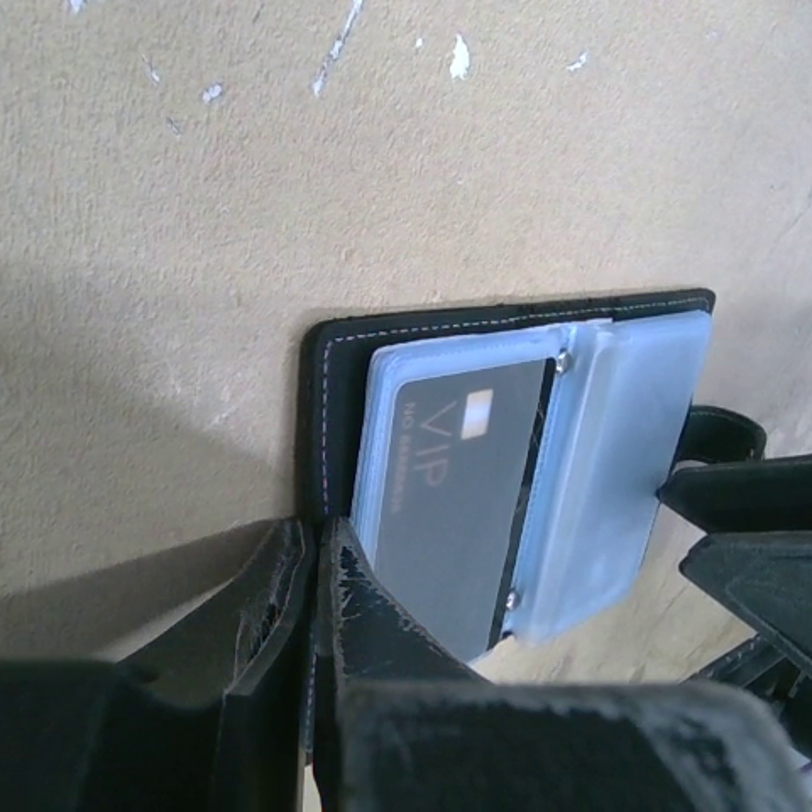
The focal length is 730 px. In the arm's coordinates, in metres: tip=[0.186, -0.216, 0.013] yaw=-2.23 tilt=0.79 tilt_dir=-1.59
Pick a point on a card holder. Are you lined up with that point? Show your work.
Card holder: pixel (330, 406)
Where the gripper would land, going straight down: (299, 522)
Gap right in the image ≈ 0.003 m
Gap up in the image ≈ 0.027 m
Image right, in the arm's axes = (cos(yaw), sin(yaw)) = (cos(-2.23), sin(-2.23)) = (-0.612, -0.790)
Image up, in the arm's axes = (-sin(yaw), cos(yaw)) = (0.790, -0.612)
Move = gap right · image right + gap up · image up = 0.003 · (-0.612, -0.790) + 0.027 · (0.790, -0.612) = (0.019, -0.019) m
New position = tip + move = (0.186, -0.216) + (0.019, -0.019) = (0.205, -0.235) m
Length of the move = √(0.019² + (-0.019)²) = 0.027 m
Lined up (within 0.02 m)? 0.027 ≥ 0.02, so no
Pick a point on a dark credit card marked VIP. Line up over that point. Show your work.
Dark credit card marked VIP: pixel (459, 493)
Where the gripper would land, going straight down: (299, 522)
Gap right in the image ≈ 0.040 m
Gap up in the image ≈ -0.004 m
Image right, in the arm's axes = (cos(yaw), sin(yaw)) = (cos(-2.23), sin(-2.23)) = (-0.612, -0.790)
Image up, in the arm's axes = (-sin(yaw), cos(yaw)) = (0.790, -0.612)
Move = gap right · image right + gap up · image up = 0.040 · (-0.612, -0.790) + (-0.004) · (0.790, -0.612) = (-0.028, -0.029) m
New position = tip + move = (0.186, -0.216) + (-0.028, -0.029) = (0.158, -0.245) m
Length of the move = √((-0.028)² + (-0.029)²) = 0.040 m
Lined up before the move (within 0.02 m)? 0.040 ≥ 0.02, so no
